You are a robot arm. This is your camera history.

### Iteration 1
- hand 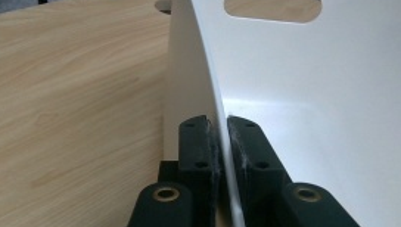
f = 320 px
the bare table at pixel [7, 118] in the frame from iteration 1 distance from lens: 0.265 m
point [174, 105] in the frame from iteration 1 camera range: 0.203 m

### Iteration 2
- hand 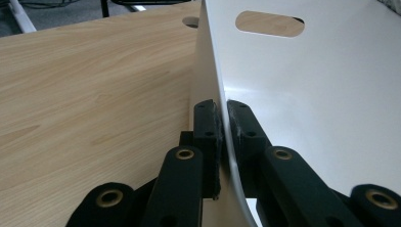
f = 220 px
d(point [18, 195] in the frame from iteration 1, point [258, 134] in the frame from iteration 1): 0.198 m
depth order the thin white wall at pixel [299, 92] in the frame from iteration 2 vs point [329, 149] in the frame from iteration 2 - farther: the thin white wall at pixel [299, 92] in the frame from iteration 2
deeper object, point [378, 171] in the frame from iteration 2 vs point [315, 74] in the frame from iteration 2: point [315, 74] in the frame from iteration 2
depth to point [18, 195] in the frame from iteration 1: 0.217 m
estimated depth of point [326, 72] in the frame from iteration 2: 0.283 m
